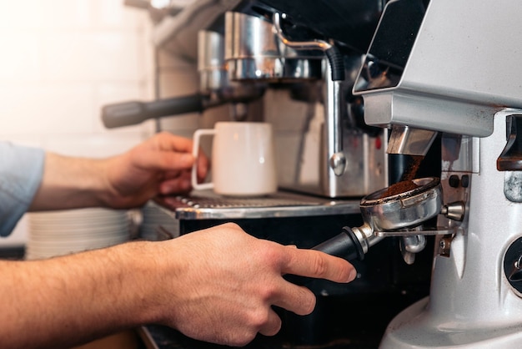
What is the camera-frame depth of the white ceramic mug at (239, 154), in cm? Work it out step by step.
Edges: (191, 171), (276, 171)
Real size parallel to the image plane ≈ 9.0 cm
Apparent size = 276 − 191 = 85 px
Focal length ≈ 690 px
Depth = focal length × real size / apparent size = 690 × 9.0 / 85 = 73.1 cm
